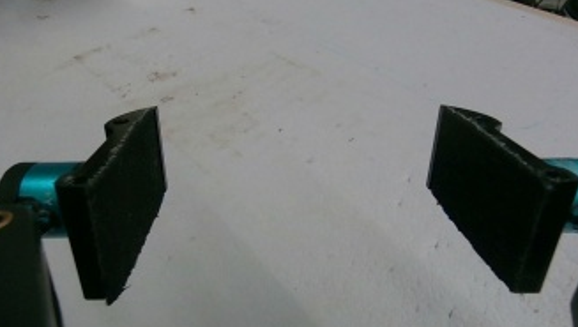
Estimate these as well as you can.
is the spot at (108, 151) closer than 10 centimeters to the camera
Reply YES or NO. YES
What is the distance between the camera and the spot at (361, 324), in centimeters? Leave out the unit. 16.0
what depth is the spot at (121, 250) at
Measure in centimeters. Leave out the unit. 8.0
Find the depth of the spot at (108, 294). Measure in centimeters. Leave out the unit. 7.5
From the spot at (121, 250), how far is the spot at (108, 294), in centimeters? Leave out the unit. 0.9
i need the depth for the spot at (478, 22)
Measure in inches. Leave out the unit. 14.3
